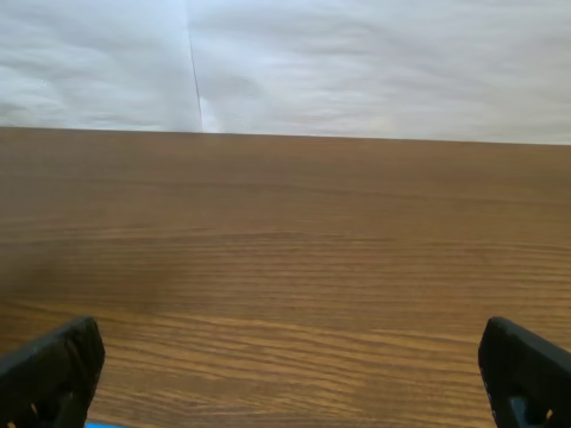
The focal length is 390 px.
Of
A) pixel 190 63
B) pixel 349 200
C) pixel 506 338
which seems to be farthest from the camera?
pixel 190 63

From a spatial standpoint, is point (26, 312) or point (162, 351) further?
point (26, 312)

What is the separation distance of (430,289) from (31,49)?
0.674 m

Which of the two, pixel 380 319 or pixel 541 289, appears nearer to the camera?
pixel 380 319

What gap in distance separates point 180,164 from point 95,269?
22.4 centimetres

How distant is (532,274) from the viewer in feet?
1.188

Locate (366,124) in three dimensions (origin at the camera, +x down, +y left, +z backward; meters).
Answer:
(-0.141, -0.128, -0.610)

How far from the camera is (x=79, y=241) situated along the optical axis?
41.6 cm

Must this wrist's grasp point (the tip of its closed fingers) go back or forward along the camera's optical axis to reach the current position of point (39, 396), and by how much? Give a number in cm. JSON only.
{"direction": "back", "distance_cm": 2.1}

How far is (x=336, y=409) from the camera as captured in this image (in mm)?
256

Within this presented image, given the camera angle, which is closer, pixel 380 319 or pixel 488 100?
pixel 380 319

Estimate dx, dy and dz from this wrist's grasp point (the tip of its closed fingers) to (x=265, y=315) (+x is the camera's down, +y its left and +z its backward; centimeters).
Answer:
(5.4, 1.8, -22.7)

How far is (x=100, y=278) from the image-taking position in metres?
0.368

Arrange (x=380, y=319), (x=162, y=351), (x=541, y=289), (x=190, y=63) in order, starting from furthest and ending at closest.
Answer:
(x=190, y=63) → (x=541, y=289) → (x=380, y=319) → (x=162, y=351)

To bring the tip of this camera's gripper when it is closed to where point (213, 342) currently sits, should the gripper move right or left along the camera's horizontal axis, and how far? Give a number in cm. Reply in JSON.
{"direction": "left", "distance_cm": 5.8}

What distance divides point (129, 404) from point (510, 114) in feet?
1.988

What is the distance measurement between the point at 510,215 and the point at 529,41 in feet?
0.839

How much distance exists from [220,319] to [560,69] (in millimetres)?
559

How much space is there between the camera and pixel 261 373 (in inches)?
11.05

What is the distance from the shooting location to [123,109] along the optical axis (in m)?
0.649

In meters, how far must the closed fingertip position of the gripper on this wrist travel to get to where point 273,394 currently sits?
0.192

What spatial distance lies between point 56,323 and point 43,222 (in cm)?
17.1

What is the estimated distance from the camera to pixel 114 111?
0.653 m

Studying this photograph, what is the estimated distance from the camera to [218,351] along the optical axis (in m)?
0.297

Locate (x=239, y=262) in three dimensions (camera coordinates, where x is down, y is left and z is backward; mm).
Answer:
(48, 45, -385)

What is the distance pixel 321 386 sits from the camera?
10.65 inches

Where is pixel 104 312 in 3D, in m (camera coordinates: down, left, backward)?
(0.084, 0.155, -0.333)
